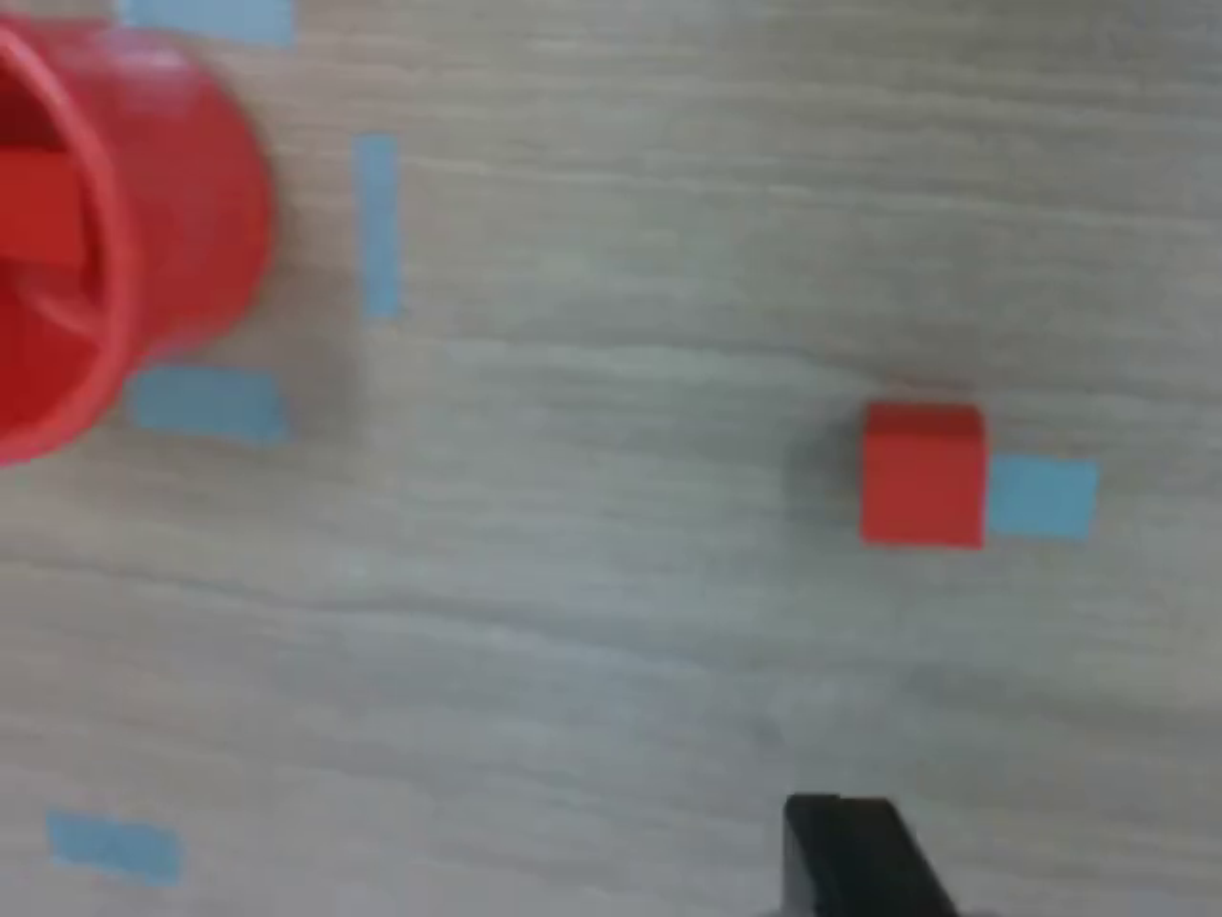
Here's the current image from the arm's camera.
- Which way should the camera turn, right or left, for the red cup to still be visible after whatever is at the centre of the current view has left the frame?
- left
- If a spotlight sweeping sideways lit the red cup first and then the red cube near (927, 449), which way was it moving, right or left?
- right
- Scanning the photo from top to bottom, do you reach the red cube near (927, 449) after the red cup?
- yes
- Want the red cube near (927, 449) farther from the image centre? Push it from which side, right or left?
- left
